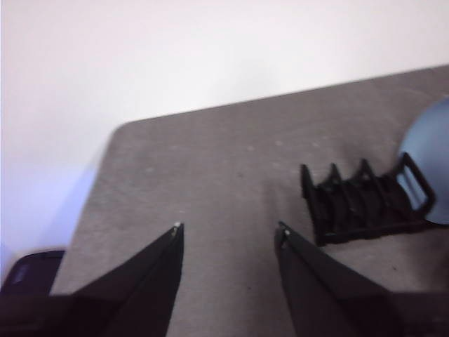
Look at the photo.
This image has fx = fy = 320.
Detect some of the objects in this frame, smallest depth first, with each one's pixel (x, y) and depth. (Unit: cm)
black dish rack: [365, 205], 53.8 cm
light blue plate: [426, 142], 55.2 cm

